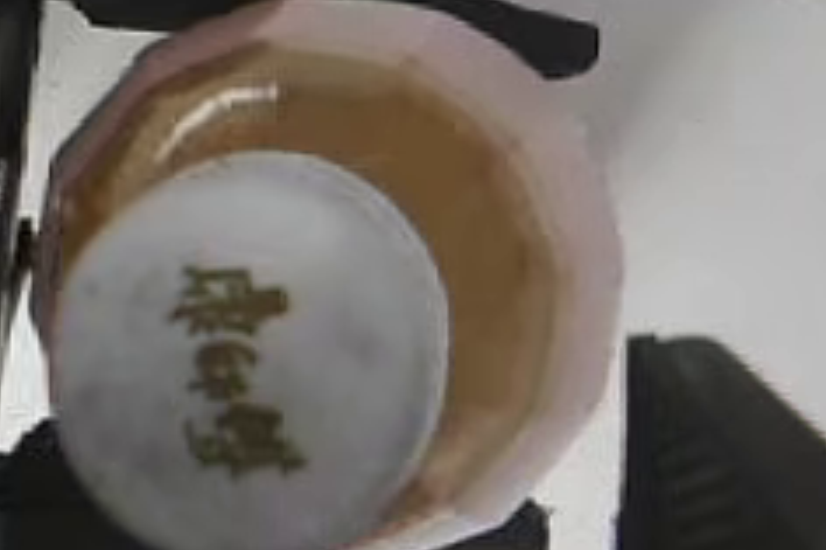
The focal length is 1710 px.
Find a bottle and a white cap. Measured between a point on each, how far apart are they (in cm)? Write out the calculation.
Bottle: pixel (330, 282), depth ≈ 11.8 cm
White cap: pixel (253, 327), depth ≈ 11.7 cm
Offset in the image plane ≈ 0.6 cm
Depth offset = 11.8 - 11.7 = 0.1 cm
Total distance = sqrt(offset in the image plane^2 + depth offset^2) = sqrt(0.6^2 + 0.1^2) = 0.6 cm
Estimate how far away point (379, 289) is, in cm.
11.8
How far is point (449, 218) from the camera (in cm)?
15.6
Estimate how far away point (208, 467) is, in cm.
11.7
